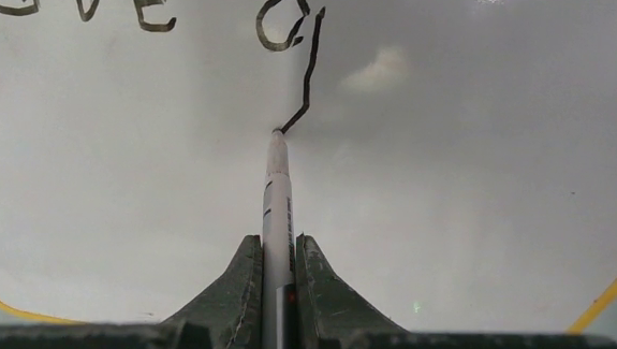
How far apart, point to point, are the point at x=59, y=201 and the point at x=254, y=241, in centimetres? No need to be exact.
around 14 cm
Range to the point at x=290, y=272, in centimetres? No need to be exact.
around 11 cm
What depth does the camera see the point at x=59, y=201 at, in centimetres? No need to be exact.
around 22 cm
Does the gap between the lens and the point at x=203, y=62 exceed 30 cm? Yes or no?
no
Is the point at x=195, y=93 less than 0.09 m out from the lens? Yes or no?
no
